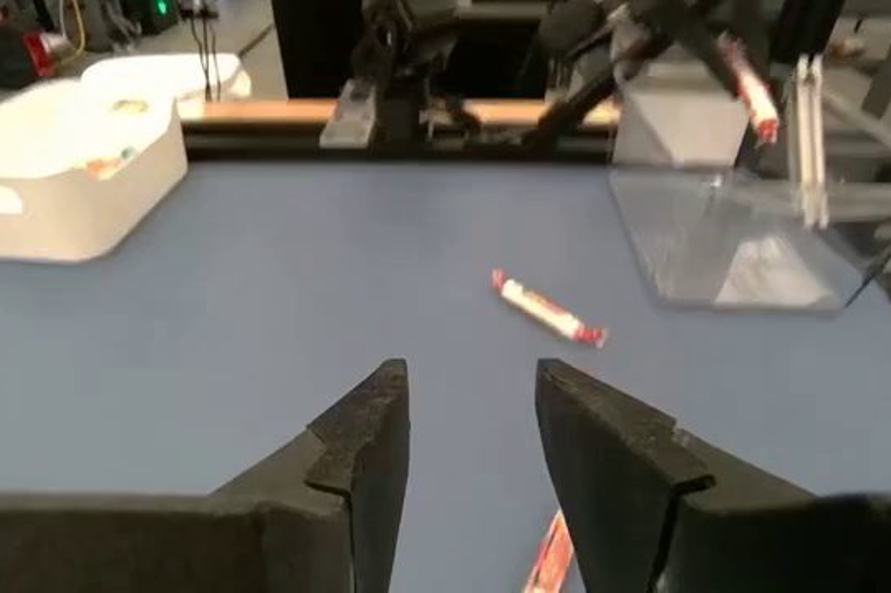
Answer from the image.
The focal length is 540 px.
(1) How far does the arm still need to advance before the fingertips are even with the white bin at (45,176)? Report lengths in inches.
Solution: 11.2 inches
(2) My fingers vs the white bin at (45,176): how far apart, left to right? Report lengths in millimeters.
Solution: left 277 millimeters
